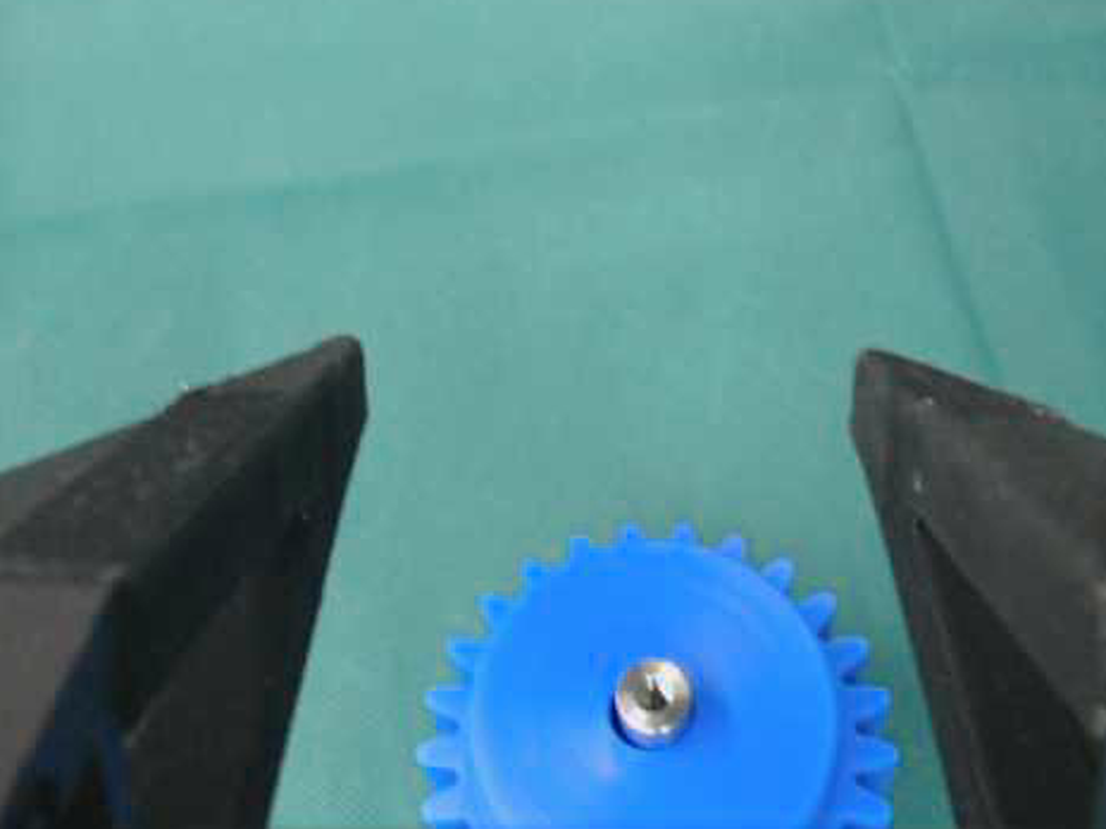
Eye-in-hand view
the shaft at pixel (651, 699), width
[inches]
0.5
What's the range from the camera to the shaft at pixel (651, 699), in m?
0.243
